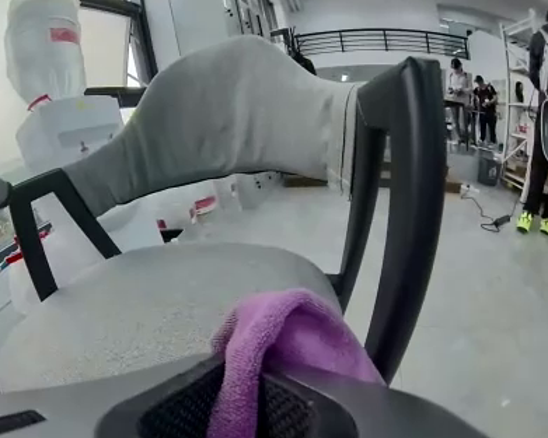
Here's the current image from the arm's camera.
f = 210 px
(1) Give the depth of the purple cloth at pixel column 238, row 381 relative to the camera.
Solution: Approximately 7.9cm
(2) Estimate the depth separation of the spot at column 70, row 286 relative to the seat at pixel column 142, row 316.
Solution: Approximately 6.1cm
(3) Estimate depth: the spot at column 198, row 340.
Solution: Approximately 16.1cm
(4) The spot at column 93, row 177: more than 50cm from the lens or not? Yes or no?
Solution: No
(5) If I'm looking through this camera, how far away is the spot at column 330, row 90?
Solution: Approximately 23.6cm
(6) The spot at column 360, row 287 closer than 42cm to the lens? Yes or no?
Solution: No
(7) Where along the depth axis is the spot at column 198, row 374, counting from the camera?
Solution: Approximately 7.1cm
